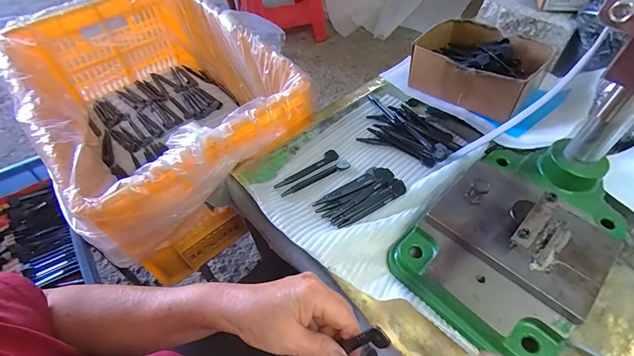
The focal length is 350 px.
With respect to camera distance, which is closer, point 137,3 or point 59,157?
point 59,157

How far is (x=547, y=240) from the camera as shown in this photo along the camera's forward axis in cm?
32.1

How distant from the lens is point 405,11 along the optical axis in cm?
151.6

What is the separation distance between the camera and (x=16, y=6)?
1474mm

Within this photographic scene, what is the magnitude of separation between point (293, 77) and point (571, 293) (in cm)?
41.1

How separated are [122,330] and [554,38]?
0.639m

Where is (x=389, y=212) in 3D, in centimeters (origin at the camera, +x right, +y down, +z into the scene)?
(8.4, 4.0, 40.2)

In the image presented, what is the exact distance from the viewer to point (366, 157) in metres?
0.463

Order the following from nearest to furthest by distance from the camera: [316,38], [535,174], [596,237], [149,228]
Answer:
[596,237] → [535,174] → [149,228] → [316,38]

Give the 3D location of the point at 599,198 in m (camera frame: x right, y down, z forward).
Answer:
(0.302, 0.022, 0.371)

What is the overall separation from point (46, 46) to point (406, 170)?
0.633m

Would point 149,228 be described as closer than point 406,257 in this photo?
No

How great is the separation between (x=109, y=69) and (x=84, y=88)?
0.062 metres

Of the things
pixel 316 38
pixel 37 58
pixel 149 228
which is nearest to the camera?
pixel 149 228

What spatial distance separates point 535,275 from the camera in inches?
12.03

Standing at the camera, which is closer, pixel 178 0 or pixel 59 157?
pixel 59 157

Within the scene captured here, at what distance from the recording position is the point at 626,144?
0.408 m

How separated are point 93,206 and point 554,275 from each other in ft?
1.525

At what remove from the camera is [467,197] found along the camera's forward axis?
1.161 ft

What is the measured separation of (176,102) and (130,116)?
0.093 metres

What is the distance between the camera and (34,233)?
2.021 ft

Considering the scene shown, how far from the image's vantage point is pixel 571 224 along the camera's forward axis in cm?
33.1

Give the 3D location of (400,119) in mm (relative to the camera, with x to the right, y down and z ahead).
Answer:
(113, -79, 470)
